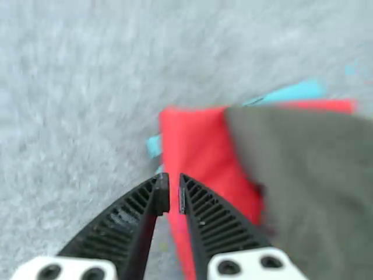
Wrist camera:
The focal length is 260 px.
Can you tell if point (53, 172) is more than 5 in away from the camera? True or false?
true
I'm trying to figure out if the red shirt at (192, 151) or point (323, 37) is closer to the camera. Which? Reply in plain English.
When the red shirt at (192, 151) and point (323, 37) are compared by distance to the camera, the closer is the red shirt at (192, 151).
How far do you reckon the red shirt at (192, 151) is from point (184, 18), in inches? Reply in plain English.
Measured in 3D, the distance from the red shirt at (192, 151) to point (184, 18) is 5.1 in.
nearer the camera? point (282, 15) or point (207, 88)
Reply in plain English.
Comparing how far point (282, 15) and point (207, 88) are from the camera, the nearer is point (207, 88).
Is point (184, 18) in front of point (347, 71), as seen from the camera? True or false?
true
